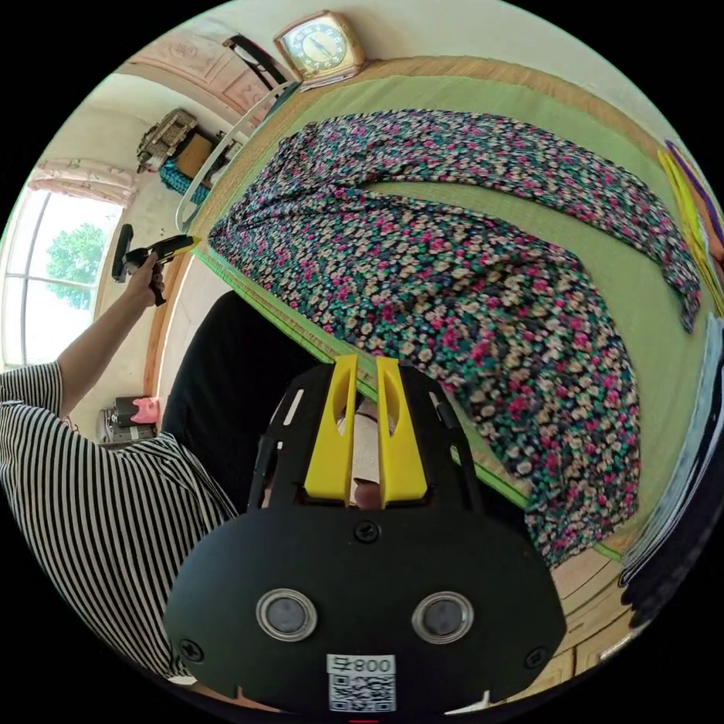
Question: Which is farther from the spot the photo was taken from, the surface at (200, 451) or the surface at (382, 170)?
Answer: the surface at (200, 451)

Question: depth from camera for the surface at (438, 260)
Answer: 7.7 inches

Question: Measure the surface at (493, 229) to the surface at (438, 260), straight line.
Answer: 2.7 inches

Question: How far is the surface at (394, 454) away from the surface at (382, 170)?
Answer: 12.2 inches

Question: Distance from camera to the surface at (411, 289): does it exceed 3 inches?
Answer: yes

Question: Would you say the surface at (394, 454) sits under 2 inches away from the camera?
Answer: no

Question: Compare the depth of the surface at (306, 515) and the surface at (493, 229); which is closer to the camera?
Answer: the surface at (306, 515)

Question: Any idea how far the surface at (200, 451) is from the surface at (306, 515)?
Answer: 12.2 inches

